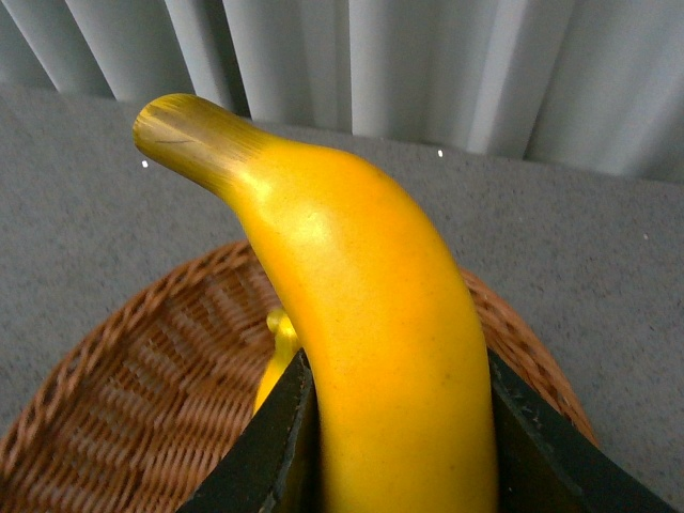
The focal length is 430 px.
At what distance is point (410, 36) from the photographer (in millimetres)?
363

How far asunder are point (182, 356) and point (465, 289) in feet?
0.69

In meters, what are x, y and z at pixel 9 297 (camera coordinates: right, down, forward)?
(-0.249, 0.027, 0.314)

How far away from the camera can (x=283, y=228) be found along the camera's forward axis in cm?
8.2

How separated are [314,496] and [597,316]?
27.2 cm

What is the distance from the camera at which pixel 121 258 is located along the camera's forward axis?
0.33 metres

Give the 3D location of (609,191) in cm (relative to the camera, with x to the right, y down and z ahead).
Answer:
(23.3, -6.1, 36.9)

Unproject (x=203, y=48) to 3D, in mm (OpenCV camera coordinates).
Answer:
(-134, -205, 405)

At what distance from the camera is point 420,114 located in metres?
0.43

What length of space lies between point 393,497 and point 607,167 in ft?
1.39

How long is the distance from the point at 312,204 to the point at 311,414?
39 millimetres

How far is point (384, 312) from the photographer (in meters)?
0.07

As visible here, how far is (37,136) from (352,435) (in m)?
0.52

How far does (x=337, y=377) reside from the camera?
7.4cm

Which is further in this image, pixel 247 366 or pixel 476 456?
pixel 247 366

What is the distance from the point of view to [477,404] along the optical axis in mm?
75

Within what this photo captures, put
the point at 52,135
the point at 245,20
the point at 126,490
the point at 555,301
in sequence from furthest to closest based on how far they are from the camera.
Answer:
the point at 52,135 → the point at 245,20 → the point at 555,301 → the point at 126,490

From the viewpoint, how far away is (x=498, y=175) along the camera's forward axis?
38.0 centimetres

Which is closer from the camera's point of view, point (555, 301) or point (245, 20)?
point (555, 301)

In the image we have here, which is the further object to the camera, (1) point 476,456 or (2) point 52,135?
(2) point 52,135

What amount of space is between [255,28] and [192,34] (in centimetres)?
6.8

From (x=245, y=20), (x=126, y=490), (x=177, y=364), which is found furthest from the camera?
(x=245, y=20)

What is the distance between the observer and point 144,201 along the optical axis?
1.232 feet
